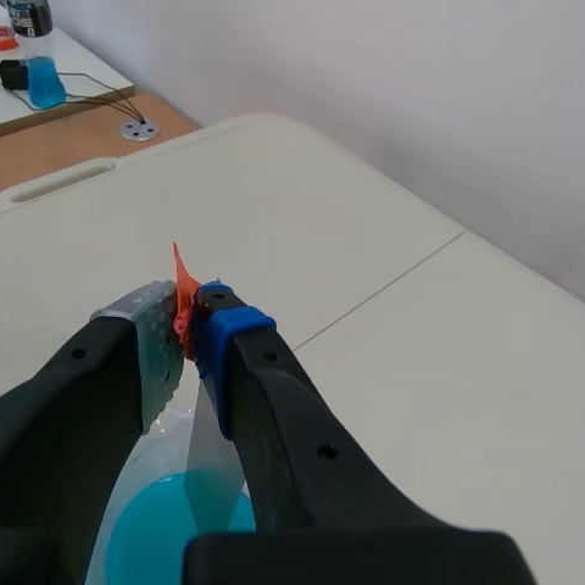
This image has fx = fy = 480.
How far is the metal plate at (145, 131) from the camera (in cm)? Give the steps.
Real size ~ 7.1 cm
Edges: (121, 129), (159, 129)
Size in the image = 159 - 121 = 38 px
Distance from the camera = focal length * real size / size in the image = 480 * 7.1 / 38 = 89.7 cm
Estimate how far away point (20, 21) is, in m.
0.800
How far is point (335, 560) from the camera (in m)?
0.041
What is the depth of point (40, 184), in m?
0.451
